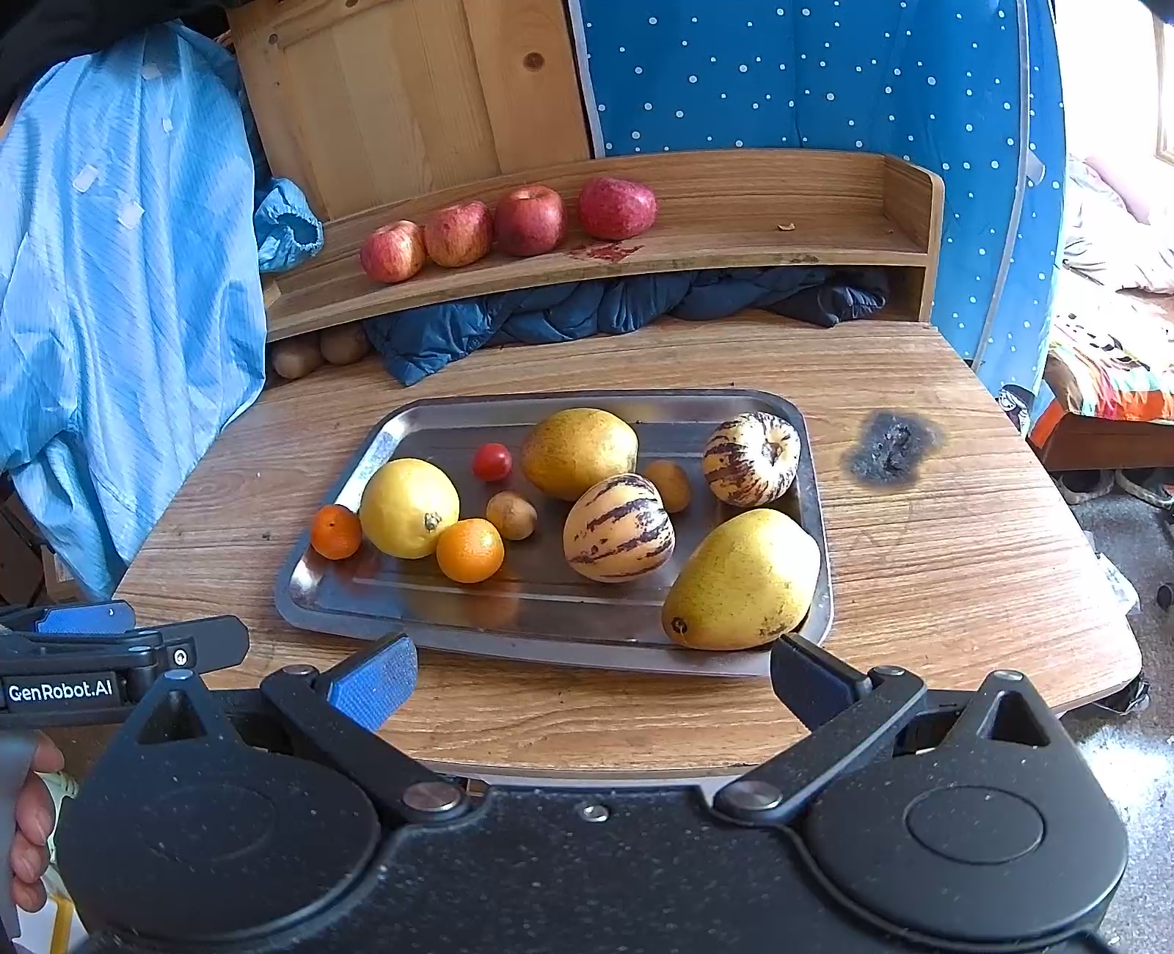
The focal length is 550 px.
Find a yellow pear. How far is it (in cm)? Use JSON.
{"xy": [743, 588], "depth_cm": 20.6}
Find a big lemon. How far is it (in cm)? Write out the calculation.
Location: (409, 498)
Edge pixels: (377, 548), (437, 467)
Apparent size = sqrt((437 - 377)^2 + (548 - 467)^2) = 101 px
Physical size ≈ 5.5 cm
Depth = focal length * physical size / apparent size = 550 * 5.5 / 101 = 30.0 cm
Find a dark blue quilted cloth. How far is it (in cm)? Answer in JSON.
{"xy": [422, 339], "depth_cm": 45.8}
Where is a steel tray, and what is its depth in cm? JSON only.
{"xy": [536, 610], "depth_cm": 27.2}
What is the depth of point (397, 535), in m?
0.278
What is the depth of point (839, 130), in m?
0.401
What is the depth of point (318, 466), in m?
0.396
